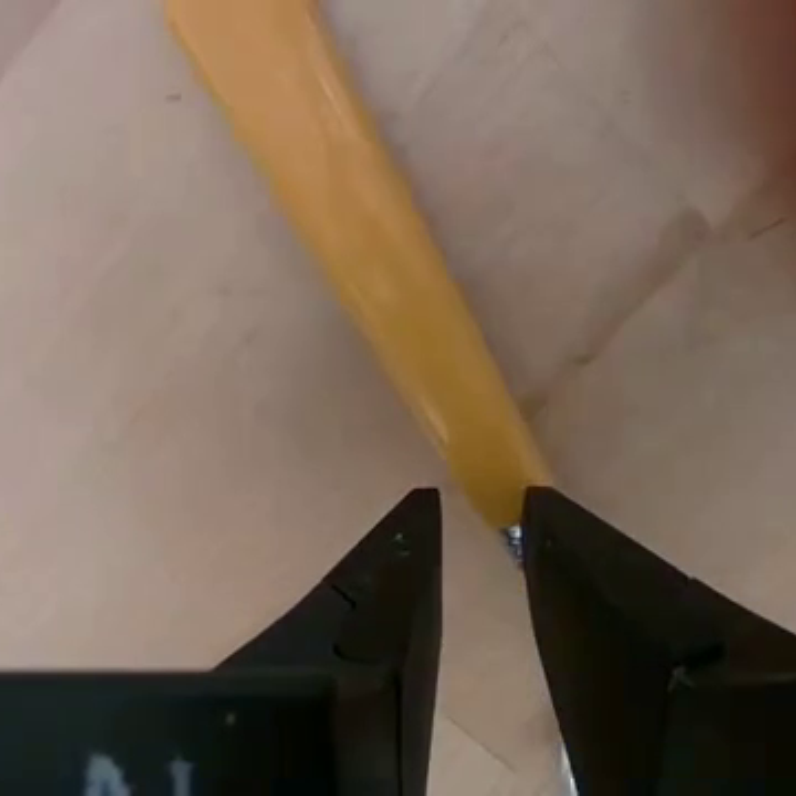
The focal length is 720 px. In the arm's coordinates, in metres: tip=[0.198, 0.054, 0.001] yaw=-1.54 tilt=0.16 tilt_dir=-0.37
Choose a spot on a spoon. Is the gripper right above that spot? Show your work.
Spoon: pixel (365, 244)
Where the gripper would land: (478, 517)
Offset right in the picture: about -0.017 m
Offset up in the picture: about 0.043 m
Picture right, in the arm's axes = (cos(yaw), sin(yaw)) = (cos(-1.54), sin(-1.54)) = (0.031, -1.000)
Picture up, in the arm's axes = (-sin(yaw), cos(yaw)) = (1.000, 0.031)
Move = offset right * picture right + offset up * picture up = -0.017 * (0.031, -1.000) + 0.043 * (1.000, 0.031) = (0.042, 0.018) m
Goal = tip + move = (0.198, 0.054) + (0.042, 0.018) = (0.240, 0.072) m
Distance to move = sqrt(0.042^2 + 0.018^2) = 0.046 m
Lined up (within 0.02 m)? 0.046 >= 0.02, so no
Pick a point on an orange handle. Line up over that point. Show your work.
Orange handle: pixel (483, 469)
Where the gripper would land: (478, 517)
Offset right in the picture: about 0.000 m
Offset up in the picture: about 0.008 m
Picture right, in the arm's axes = (cos(yaw), sin(yaw)) = (cos(-1.54), sin(-1.54)) = (0.031, -1.000)
Picture up, in the arm's axes = (-sin(yaw), cos(yaw)) = (1.000, 0.031)
Move = offset right * picture right + offset up * picture up = 0.000 * (0.031, -1.000) + 0.008 * (1.000, 0.031) = (0.008, 0.000) m
Goal = tip + move = (0.198, 0.054) + (0.008, 0.000) = (0.206, 0.054) m
Distance to move = sqrt(0.008^2 + 0.000^2) = 0.008 m
Lined up before the move (within 0.02 m)? 0.008 < 0.02, so yes
